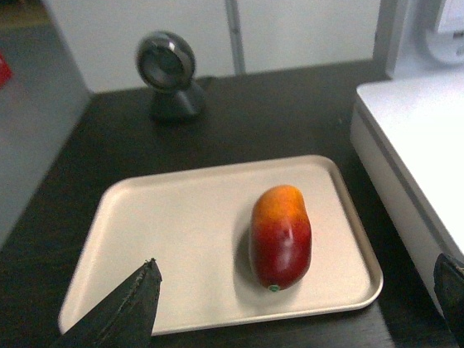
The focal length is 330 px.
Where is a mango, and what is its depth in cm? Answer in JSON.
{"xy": [279, 229], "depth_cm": 29.6}
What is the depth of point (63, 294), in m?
0.336
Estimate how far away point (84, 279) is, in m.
0.340
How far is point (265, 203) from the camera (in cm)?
32.6
